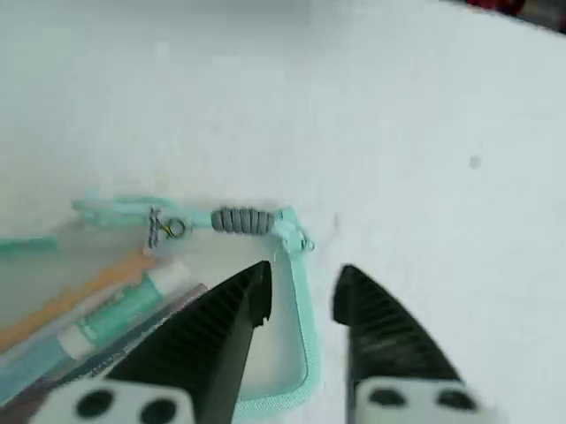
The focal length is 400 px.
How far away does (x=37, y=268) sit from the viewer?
0.850 ft

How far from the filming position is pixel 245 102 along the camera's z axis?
323 millimetres

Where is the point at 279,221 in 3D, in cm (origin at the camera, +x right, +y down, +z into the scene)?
(-0.8, 0.6, 26.7)

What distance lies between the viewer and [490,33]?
0.39 metres

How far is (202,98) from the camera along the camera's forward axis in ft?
1.04

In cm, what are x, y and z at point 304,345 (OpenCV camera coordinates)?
(0.9, 9.0, 26.8)

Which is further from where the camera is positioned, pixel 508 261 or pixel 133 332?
pixel 508 261

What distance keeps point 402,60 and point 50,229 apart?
1.037 feet

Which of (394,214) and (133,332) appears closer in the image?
(133,332)

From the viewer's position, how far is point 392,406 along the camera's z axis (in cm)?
7.3

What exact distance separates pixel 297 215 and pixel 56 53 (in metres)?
0.23

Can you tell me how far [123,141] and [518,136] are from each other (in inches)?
13.13

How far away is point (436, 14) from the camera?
1.267 ft

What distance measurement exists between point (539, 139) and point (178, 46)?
12.86 inches

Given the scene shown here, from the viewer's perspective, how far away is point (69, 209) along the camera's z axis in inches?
10.81

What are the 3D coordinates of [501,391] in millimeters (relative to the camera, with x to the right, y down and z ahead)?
(148, 126, 281)

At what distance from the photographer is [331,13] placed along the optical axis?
36.5 cm

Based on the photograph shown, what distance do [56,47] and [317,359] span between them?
308 mm

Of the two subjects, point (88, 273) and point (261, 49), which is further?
point (261, 49)

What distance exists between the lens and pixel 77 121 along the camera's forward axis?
11.66 inches

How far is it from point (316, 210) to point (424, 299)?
10.3 cm
